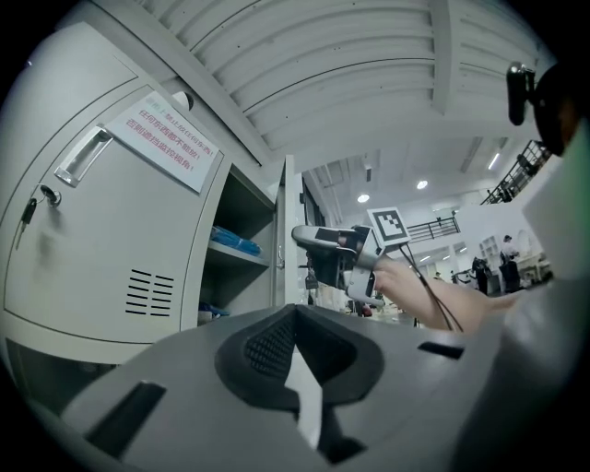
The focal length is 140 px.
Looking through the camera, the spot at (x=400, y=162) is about 3915 mm away.
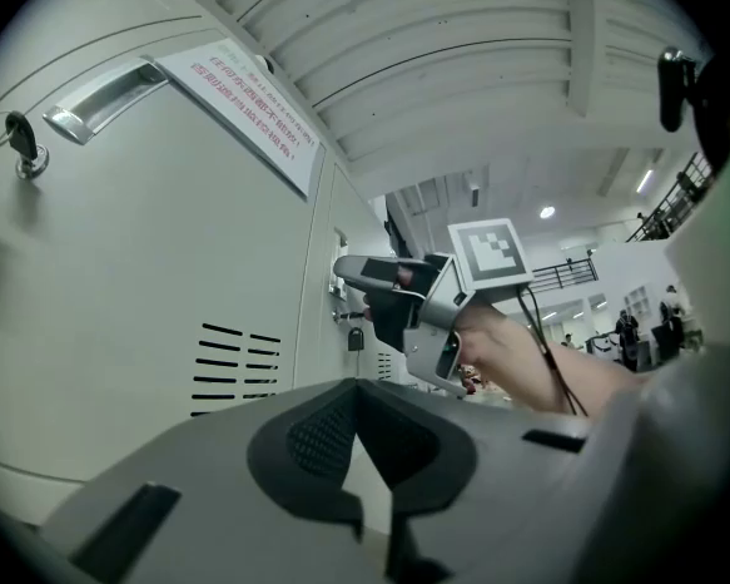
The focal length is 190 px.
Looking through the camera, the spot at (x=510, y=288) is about 144 mm away.
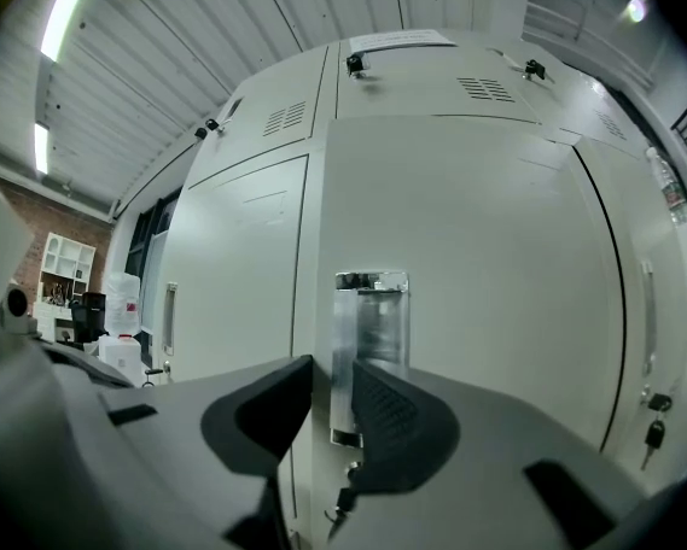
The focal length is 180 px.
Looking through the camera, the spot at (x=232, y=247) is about 183 mm away.
